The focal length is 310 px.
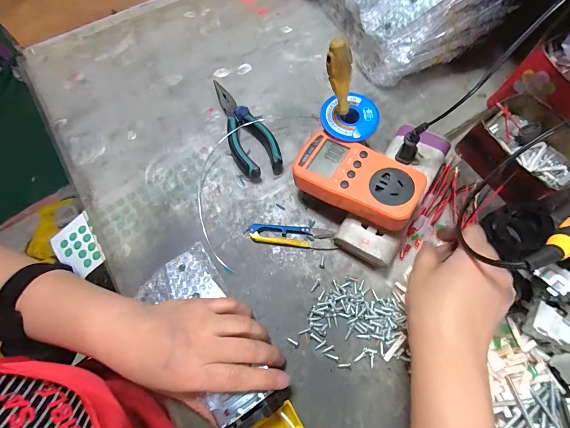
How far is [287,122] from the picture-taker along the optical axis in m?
0.405

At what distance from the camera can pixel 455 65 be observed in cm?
42.9

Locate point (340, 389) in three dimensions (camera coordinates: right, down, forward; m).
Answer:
(0.053, 0.167, 0.295)

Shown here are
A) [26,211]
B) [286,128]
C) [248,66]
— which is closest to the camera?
[286,128]

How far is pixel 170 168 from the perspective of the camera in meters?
0.381

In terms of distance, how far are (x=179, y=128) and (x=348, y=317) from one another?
308 mm

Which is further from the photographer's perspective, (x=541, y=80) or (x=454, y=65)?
(x=454, y=65)

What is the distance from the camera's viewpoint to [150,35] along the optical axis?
0.458m

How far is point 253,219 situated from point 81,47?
373 mm

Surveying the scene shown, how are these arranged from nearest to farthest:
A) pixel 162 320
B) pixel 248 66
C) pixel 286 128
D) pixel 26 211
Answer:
pixel 162 320, pixel 286 128, pixel 248 66, pixel 26 211

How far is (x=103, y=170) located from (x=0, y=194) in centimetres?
151.3

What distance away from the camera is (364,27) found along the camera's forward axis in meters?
0.385

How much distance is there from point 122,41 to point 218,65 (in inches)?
5.92

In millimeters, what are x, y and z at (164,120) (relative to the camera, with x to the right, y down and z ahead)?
(-159, -123, 406)

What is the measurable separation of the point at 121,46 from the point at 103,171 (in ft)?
0.676

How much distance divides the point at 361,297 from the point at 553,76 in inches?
12.42

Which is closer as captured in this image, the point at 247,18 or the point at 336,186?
the point at 336,186

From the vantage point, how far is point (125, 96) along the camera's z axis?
1.394ft

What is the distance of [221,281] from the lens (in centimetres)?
32.7

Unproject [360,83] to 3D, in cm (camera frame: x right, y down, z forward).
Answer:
(10.7, -18.5, 43.6)

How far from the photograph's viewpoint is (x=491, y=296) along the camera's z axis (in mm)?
226

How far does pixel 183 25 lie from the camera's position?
470mm

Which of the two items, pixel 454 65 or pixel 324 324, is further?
pixel 454 65
